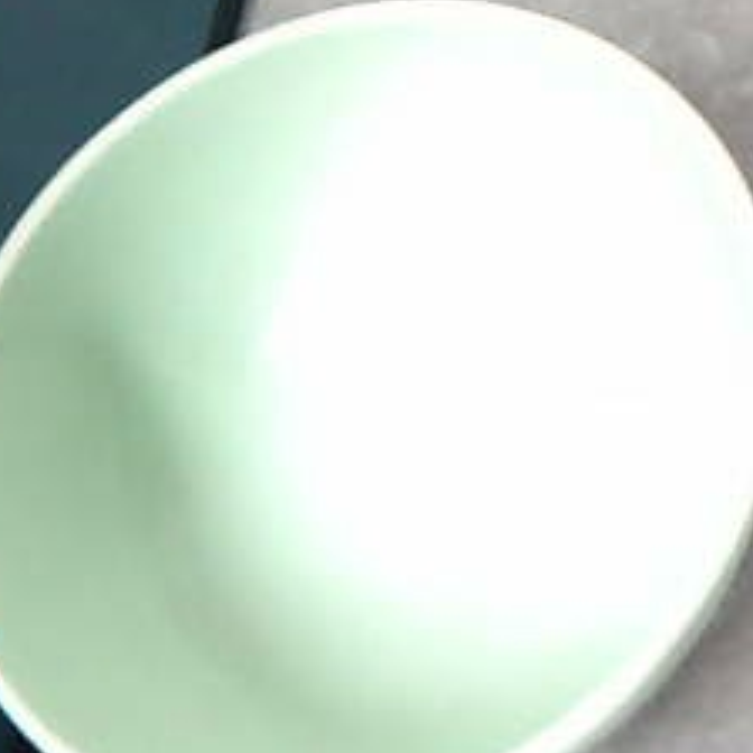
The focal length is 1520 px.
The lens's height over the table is 249 millimeters.
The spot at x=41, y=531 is 38 millimeters above the table.
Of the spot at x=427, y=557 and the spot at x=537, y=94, the spot at x=427, y=557 is lower.
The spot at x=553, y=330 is 0 millimeters above the table.
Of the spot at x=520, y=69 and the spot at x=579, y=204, the spot at x=579, y=204 is lower.
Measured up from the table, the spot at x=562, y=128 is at 36 millimeters.
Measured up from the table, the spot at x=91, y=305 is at 39 millimeters.
